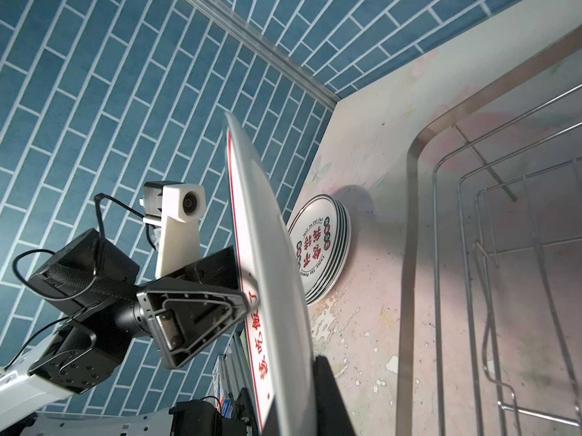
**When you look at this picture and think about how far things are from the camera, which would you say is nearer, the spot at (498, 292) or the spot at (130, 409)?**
spot at (498, 292)

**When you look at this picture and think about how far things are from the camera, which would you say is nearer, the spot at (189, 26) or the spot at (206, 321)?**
spot at (206, 321)

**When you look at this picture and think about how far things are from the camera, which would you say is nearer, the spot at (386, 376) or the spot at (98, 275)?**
spot at (98, 275)

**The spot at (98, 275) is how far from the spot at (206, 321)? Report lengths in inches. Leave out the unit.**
4.4

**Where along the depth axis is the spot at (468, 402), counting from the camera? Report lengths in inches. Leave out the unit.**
8.0

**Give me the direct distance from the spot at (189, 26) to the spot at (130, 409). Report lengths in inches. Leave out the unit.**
37.6

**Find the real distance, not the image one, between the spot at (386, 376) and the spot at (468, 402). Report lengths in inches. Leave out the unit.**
3.5

